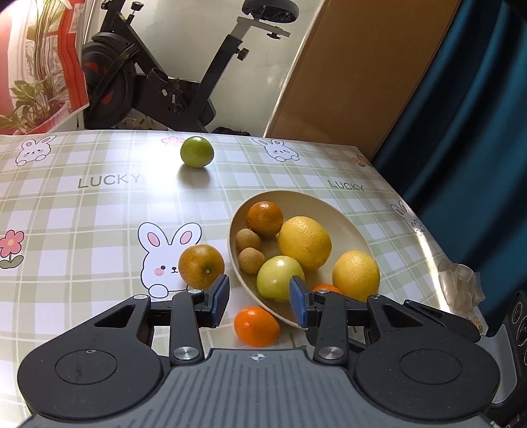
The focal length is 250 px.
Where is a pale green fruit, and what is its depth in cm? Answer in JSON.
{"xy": [278, 277], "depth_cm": 21.8}
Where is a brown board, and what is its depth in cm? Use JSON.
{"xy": [355, 72], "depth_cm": 49.1}
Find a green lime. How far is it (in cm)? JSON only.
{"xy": [196, 152], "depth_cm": 32.4}
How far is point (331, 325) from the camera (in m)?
0.075
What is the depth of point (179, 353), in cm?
6.1
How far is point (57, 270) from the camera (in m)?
0.182
